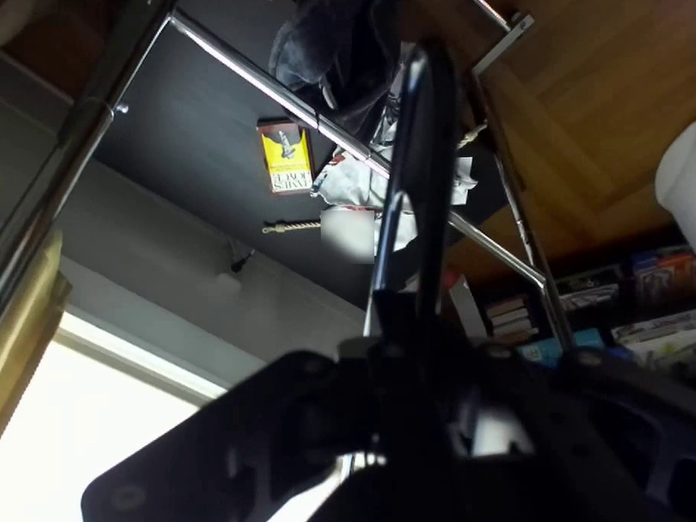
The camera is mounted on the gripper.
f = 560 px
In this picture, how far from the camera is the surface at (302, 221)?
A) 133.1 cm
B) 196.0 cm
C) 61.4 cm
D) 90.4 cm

A

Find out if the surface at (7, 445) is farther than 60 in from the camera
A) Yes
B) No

B

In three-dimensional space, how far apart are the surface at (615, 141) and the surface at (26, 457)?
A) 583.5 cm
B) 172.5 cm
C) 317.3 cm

B

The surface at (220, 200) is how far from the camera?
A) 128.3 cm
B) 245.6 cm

A

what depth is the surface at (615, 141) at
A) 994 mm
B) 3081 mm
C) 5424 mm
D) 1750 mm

D

